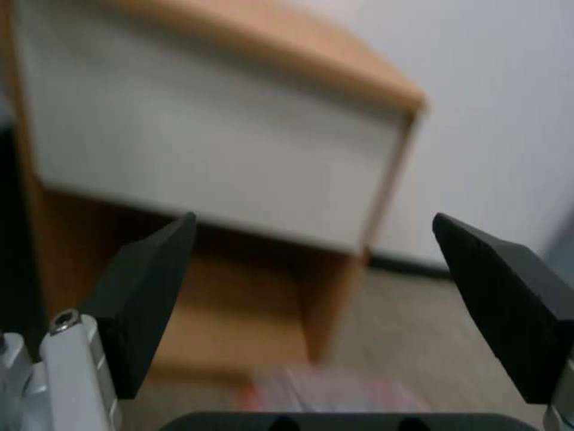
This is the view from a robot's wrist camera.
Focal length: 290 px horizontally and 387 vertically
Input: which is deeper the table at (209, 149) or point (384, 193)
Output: Point (384, 193)
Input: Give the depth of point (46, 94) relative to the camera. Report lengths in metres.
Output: 0.262 metres
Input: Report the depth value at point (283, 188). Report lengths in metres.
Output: 0.329 metres
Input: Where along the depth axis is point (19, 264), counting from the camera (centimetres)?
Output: 42.6 centimetres
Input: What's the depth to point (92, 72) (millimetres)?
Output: 257 millimetres
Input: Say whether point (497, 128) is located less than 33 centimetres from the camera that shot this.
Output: No
